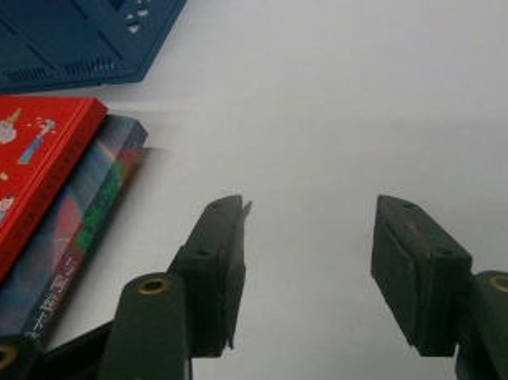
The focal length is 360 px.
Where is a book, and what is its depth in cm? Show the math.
Position in the image: (24, 304)
Edge pixels: (40, 225), (85, 253)
Size in pixels = √((85 − 40)² + (253 − 225)²) = 53 px
Real size ≈ 2.9 cm
Depth = focal length × real size / size in pixels = 360 × 2.9 / 53 = 19.7 cm
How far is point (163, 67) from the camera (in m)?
0.29
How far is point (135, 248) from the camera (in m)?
0.21
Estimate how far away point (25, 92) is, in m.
0.35
